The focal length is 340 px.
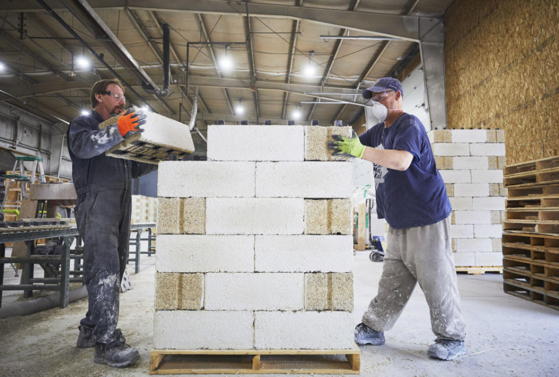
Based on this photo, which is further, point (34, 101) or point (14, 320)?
point (34, 101)

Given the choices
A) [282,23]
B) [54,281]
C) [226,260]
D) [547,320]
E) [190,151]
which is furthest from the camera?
[282,23]

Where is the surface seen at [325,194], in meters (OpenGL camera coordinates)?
(0.34, -0.04, -2.52)

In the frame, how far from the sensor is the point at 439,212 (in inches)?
107

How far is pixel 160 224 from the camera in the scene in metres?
2.50

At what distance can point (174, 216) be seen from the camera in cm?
251

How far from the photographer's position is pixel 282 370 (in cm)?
234

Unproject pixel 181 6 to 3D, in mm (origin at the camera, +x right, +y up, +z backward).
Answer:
(-2471, 4574, -8586)

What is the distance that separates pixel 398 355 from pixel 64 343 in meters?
2.87

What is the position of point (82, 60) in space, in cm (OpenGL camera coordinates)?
(-586, 382, -1017)

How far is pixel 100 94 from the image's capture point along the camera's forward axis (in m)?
2.99

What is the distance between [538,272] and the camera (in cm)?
459

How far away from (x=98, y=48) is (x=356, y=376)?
12214 millimetres

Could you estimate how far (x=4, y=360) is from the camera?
262 cm

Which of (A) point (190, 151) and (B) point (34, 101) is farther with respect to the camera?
(B) point (34, 101)

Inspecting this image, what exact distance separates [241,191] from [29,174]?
13342 mm

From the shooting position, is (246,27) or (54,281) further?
(246,27)

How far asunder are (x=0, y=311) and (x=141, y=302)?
4.81 feet

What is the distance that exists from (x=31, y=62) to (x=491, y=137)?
559 inches

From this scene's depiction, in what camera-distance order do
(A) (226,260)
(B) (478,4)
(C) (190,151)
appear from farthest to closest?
1. (B) (478,4)
2. (C) (190,151)
3. (A) (226,260)

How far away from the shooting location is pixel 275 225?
2.49 m

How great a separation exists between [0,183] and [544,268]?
15590 mm

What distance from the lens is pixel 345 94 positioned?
44.8ft
